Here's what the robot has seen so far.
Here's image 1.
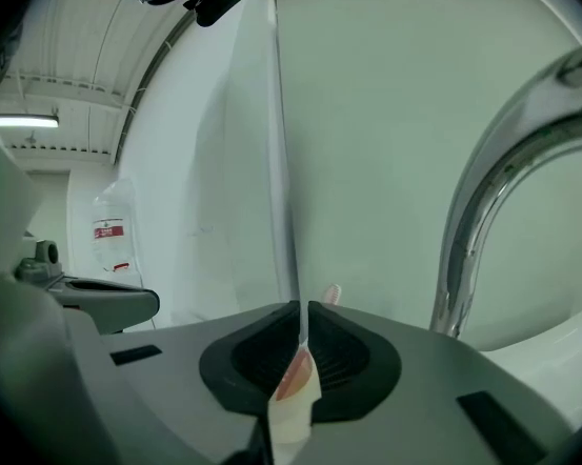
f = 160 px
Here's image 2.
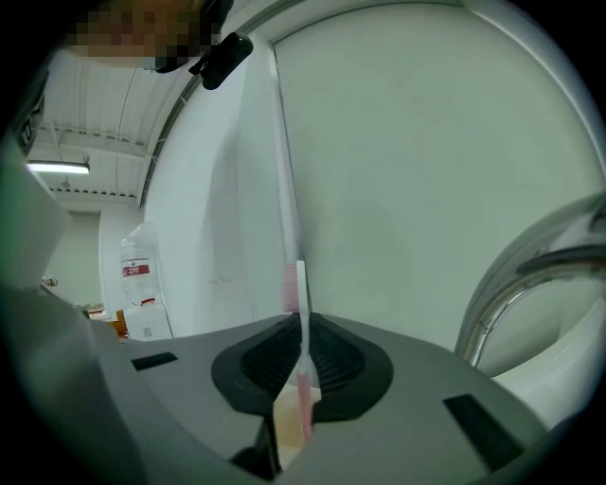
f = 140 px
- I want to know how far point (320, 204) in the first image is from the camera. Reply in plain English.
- Point (320, 204) in the first image appears at a camera distance of 32.5 centimeters.
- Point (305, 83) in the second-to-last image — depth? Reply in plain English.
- The camera is separated from point (305, 83) in the second-to-last image by 31.2 centimeters.
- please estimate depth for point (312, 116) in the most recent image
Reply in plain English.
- The estimated depth of point (312, 116) in the most recent image from the camera is 34.0 centimeters.
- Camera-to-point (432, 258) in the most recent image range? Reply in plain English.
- The photo places point (432, 258) in the most recent image at a depth of 21.7 centimeters.
